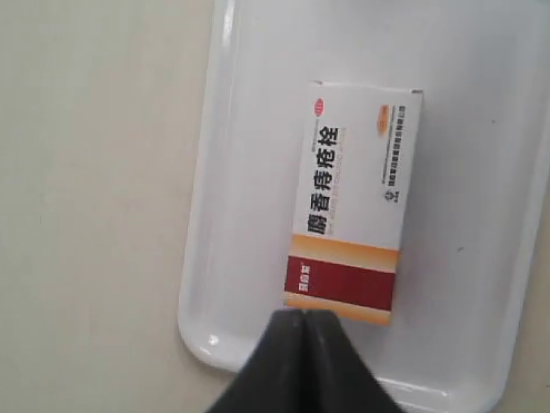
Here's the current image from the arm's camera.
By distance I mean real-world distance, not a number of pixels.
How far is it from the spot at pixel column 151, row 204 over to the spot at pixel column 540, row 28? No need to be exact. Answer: 246 millimeters
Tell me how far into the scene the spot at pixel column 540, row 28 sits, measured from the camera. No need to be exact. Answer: 282 millimeters
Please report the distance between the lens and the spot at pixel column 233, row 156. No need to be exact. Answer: 334 millimeters
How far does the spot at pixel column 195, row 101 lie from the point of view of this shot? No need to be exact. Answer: 339 millimeters
